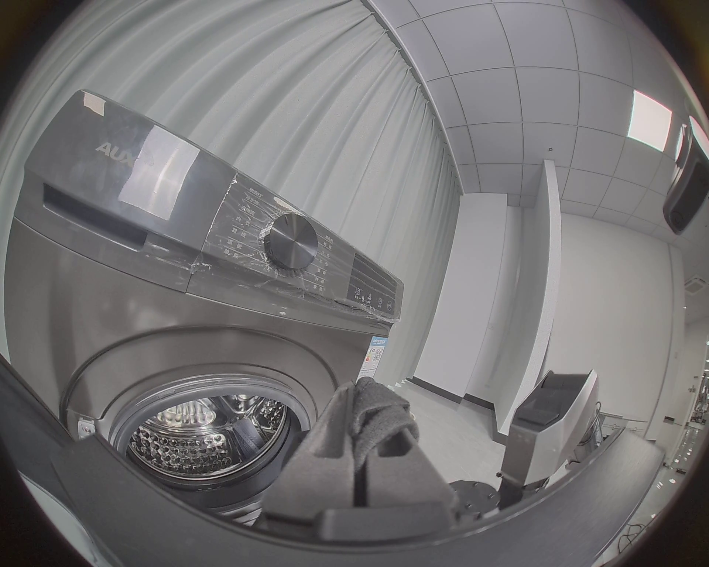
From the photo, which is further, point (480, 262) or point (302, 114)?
point (480, 262)

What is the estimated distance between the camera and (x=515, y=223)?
2210mm

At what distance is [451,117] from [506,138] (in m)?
0.645

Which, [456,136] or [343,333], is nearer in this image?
[343,333]

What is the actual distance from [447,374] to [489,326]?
82.3 centimetres

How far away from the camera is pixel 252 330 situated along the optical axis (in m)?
0.190

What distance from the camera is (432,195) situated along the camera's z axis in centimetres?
177.8

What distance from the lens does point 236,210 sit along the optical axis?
0.499ft

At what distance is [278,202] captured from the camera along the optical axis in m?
0.187

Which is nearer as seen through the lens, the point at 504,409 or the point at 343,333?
the point at 343,333

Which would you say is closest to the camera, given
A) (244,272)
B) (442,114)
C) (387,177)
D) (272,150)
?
(244,272)

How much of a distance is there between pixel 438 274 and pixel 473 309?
0.660 meters

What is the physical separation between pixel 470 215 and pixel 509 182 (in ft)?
2.425

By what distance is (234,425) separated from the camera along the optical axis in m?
0.425

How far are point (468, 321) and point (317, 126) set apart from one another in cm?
248.9

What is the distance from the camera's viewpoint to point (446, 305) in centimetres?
238.0

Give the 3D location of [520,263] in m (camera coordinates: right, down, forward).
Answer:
(2.227, -0.273, 2.066)

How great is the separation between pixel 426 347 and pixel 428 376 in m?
0.385

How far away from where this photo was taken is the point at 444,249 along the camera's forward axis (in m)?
2.321

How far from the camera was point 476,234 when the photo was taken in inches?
94.20

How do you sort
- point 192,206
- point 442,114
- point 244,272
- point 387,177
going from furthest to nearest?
point 442,114 → point 387,177 → point 244,272 → point 192,206

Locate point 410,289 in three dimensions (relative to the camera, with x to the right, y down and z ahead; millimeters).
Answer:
(521, 54, 1739)

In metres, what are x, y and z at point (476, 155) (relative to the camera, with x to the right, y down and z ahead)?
(1.539, -1.615, 1.880)
